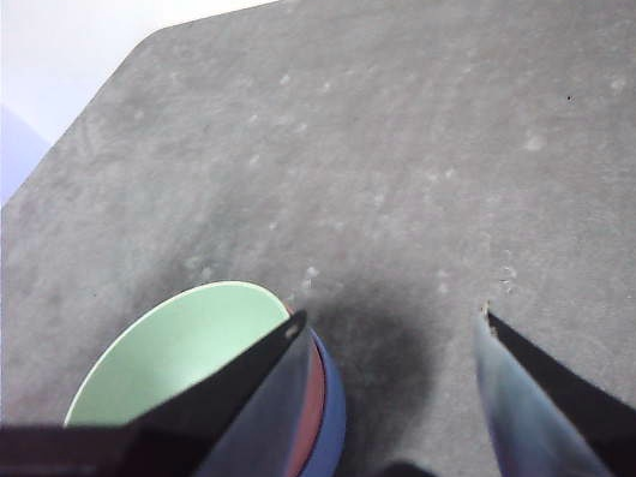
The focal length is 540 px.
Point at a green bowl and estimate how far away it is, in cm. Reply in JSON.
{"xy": [180, 346], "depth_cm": 36.7}
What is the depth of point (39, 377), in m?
0.53
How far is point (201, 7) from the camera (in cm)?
89.8
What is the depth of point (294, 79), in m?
0.68
